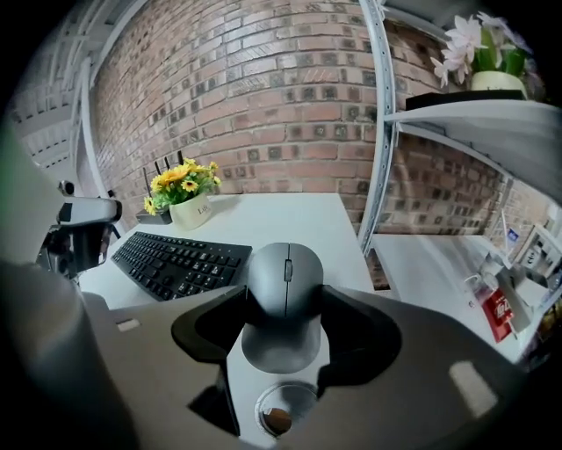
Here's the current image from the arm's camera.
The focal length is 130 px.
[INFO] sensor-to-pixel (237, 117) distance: 37.4 centimetres
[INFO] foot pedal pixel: Not found
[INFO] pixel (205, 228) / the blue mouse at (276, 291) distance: Not in view
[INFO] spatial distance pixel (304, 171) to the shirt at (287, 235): Not in frame
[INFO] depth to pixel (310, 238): 25.7 centimetres
